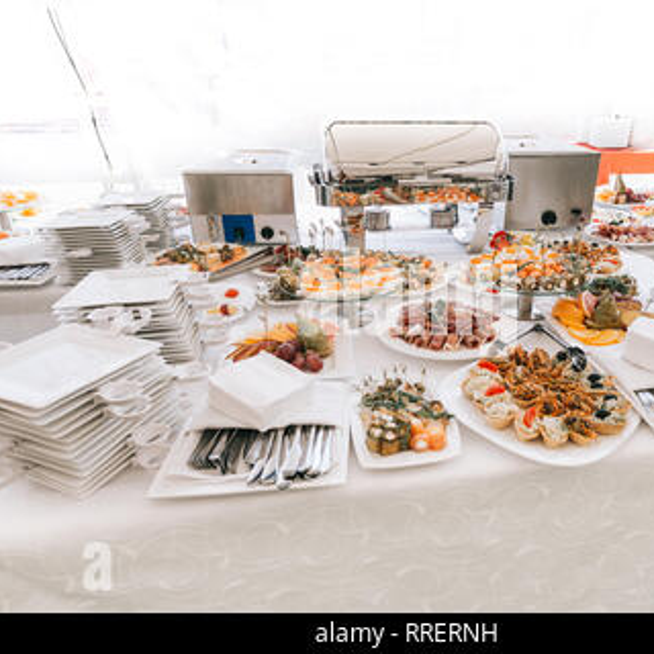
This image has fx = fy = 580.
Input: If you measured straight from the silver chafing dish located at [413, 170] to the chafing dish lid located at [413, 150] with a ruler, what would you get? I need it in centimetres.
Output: Estimated: 6.4 cm.
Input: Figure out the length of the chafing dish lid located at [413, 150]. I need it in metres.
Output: About 0.544 m.
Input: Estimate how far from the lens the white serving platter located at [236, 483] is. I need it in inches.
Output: Roughly 40.5 in.
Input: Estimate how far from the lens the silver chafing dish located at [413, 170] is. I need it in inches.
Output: It's roughly 69.5 in from the lens.
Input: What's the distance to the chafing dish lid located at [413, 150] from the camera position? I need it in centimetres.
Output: About 177.1 cm from the camera.
